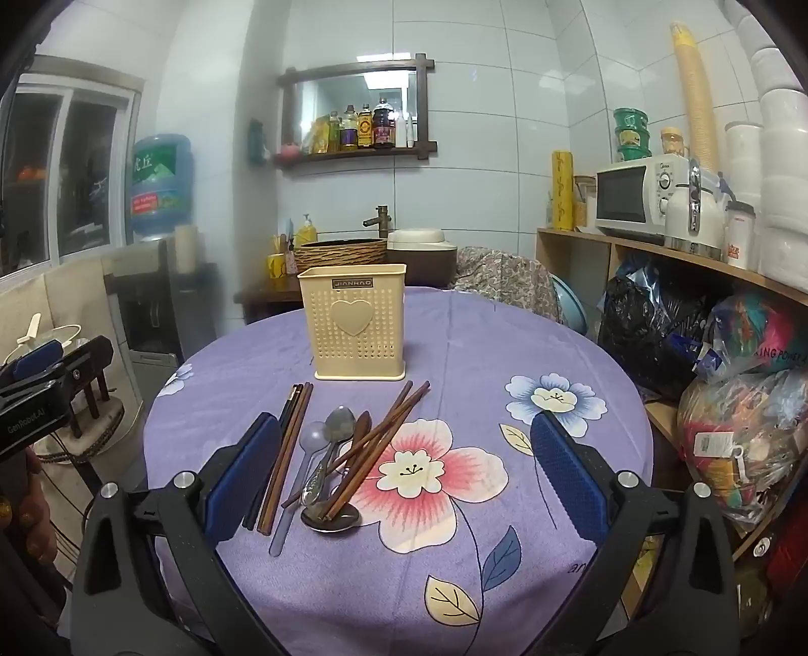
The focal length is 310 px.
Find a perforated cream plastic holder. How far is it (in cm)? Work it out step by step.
Location: (354, 306)
Opposite edges: (307, 322), (403, 322)
Apparent span = 403 - 307 = 96 px
Real span ≈ 13.2 cm
Distance = focal length * real span / apparent span = 310 * 13.2 / 96 = 42.6 cm
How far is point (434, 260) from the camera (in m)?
0.974
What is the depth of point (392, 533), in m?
0.206
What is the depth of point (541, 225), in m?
1.383
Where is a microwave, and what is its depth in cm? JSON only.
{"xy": [635, 189], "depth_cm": 71.3}
